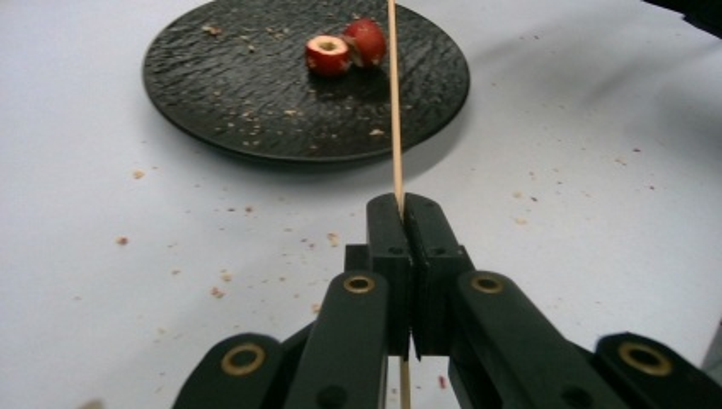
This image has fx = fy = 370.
[request] Guess how far point (508, 227) is from the lens.
(A) 19.3 cm (B) 37.0 cm
[reply] A
[request] Which of point (244, 247) and point (320, 86) is at the front, depth-wise?
(A) point (320, 86) (B) point (244, 247)
[reply] B
[request] Looking at this photo, what's the depth of point (184, 125)?
(A) 10.4 cm (B) 18.9 cm
[reply] B
[request] Please report the distance between the lens and point (89, 253).
(A) 29.4 cm (B) 16.5 cm (C) 9.2 cm
[reply] B
[request] What's the z-distance of point (332, 292) from the camera?
(A) 3.7 cm (B) 7.0 cm
[reply] B
[request] Depth estimate for point (465, 382), please.
(A) 7.0 cm (B) 11.1 cm
[reply] A
[request] Find the distance between point (244, 247) and point (508, 227).
(A) 40.3 cm (B) 13.4 cm (C) 19.3 cm (D) 27.9 cm
[reply] B
